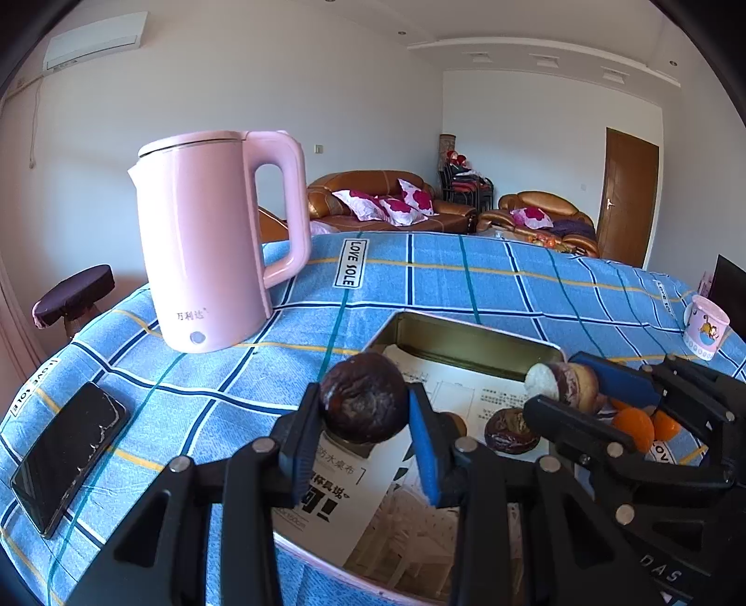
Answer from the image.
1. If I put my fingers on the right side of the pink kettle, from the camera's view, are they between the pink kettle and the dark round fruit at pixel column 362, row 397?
yes
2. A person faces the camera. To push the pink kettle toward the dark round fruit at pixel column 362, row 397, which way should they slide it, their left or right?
left
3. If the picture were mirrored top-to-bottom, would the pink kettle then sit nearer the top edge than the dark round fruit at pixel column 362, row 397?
no
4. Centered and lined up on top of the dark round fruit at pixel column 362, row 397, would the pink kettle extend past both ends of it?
yes
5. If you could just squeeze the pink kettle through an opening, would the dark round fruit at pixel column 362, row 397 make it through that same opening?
yes
